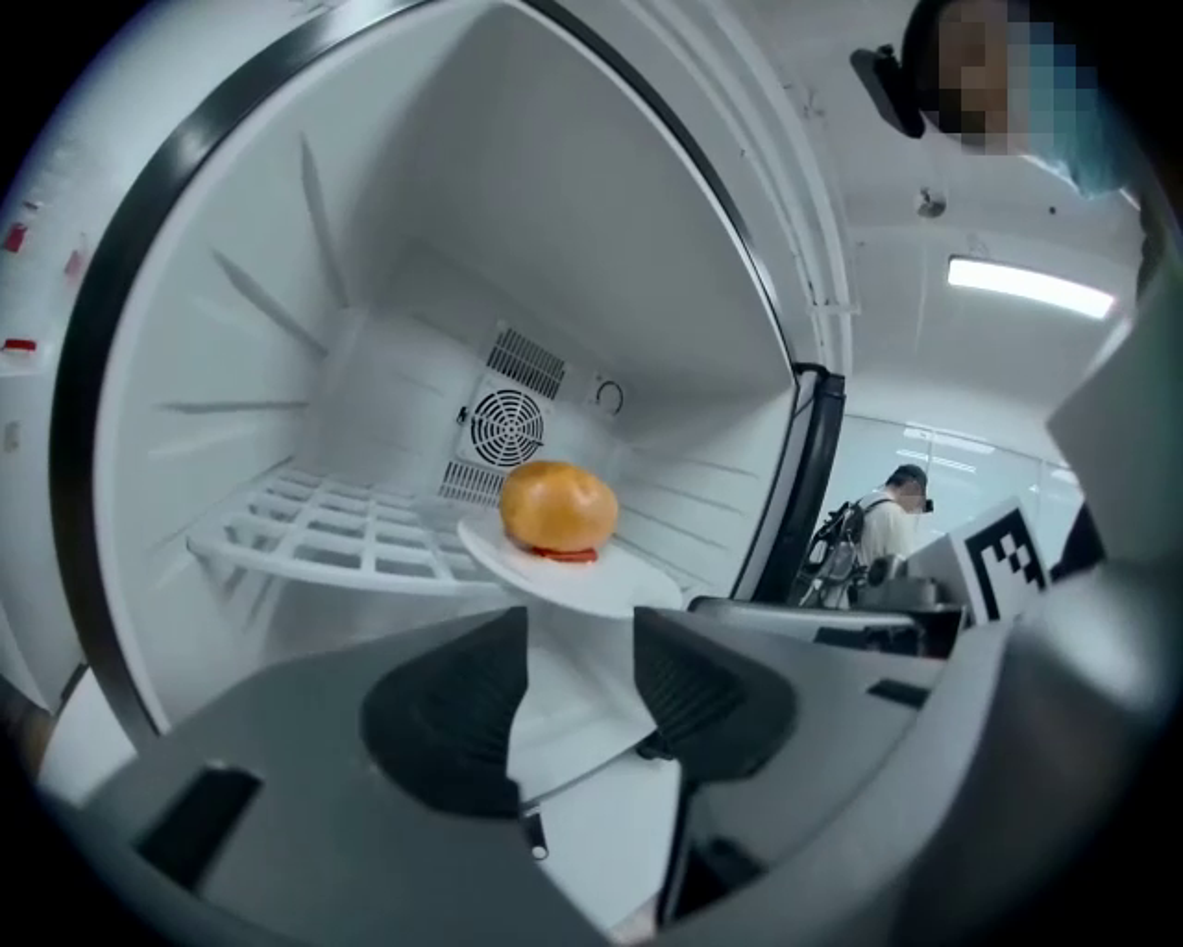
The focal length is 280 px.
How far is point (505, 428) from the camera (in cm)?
27.8
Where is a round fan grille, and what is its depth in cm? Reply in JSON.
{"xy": [507, 422], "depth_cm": 27.7}
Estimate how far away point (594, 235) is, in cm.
15.8
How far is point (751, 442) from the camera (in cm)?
26.9
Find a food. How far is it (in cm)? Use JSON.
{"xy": [561, 511], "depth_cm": 15.3}
